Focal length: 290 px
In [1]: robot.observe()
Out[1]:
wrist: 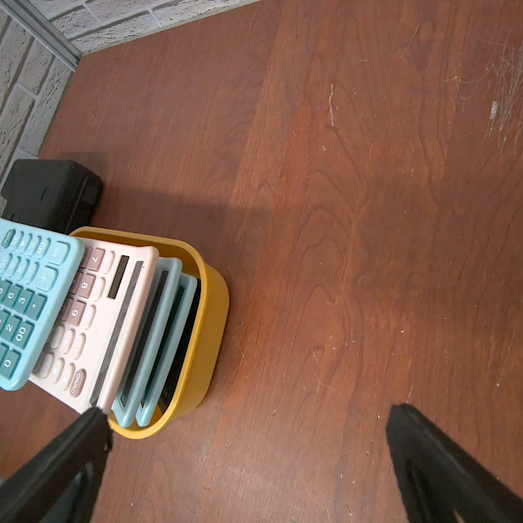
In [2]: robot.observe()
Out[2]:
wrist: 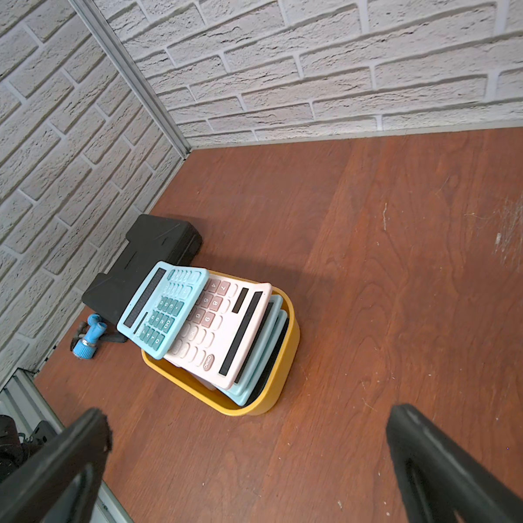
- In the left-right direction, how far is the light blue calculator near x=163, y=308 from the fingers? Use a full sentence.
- To be in line with the light blue calculator near x=163, y=308, the fingertips should slide 12.0 cm left.
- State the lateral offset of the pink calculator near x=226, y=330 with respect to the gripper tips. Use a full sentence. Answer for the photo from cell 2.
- Compared with the fingertips, the pink calculator near x=226, y=330 sits off to the side by 3.1 cm left.
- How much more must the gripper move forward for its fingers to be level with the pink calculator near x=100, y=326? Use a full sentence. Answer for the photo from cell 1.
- Only counting the approach direction, the pink calculator near x=100, y=326 is forward of the fingertip plane by 11.7 cm.
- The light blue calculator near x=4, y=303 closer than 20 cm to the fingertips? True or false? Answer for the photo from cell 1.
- false
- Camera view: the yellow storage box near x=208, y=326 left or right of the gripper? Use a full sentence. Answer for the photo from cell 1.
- Relative to the end effector, the yellow storage box near x=208, y=326 falls on the left.
